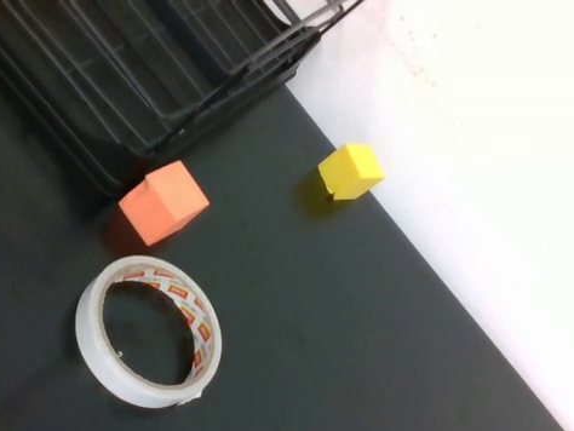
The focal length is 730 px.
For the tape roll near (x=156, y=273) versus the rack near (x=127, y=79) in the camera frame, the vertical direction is down.
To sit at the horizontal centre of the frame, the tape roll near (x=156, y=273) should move right.
